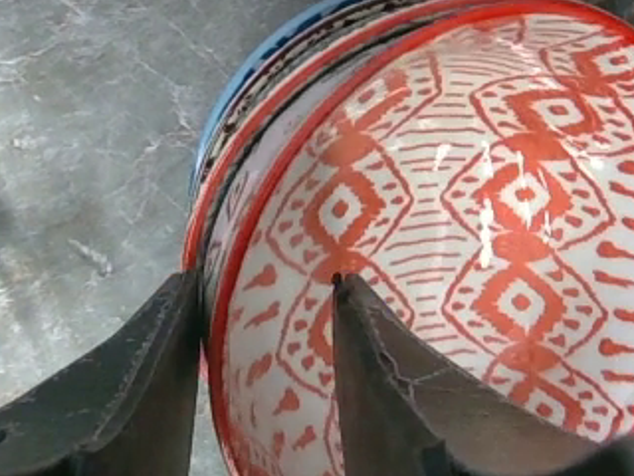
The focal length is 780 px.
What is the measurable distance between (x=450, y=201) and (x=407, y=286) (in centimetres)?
2.3

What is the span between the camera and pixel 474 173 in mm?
185

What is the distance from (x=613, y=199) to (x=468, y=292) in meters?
0.04

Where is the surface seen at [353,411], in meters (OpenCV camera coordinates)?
(0.005, 0.024, 0.110)

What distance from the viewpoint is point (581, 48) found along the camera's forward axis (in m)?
0.16

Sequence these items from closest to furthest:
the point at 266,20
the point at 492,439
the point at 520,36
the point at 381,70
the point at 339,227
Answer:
the point at 492,439, the point at 381,70, the point at 520,36, the point at 339,227, the point at 266,20

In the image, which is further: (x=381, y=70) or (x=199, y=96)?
(x=199, y=96)

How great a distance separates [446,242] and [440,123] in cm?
3.0

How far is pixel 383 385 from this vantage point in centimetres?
9.2

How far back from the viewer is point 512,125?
180 mm

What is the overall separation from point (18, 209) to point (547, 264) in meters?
0.16

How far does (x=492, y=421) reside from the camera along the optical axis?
0.268 feet

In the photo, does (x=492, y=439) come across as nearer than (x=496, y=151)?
Yes

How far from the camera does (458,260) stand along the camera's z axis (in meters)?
0.19

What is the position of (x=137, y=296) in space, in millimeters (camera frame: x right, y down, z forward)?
(-60, 19, 256)

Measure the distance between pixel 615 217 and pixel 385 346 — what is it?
0.334 ft

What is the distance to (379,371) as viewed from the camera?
0.317ft

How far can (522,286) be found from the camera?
19.4 cm

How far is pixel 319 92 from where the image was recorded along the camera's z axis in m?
0.14

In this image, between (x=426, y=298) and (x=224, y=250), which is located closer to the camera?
(x=224, y=250)

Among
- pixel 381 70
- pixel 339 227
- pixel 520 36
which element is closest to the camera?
pixel 381 70

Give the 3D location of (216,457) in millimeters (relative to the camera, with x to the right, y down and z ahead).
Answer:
(-37, 80, 284)
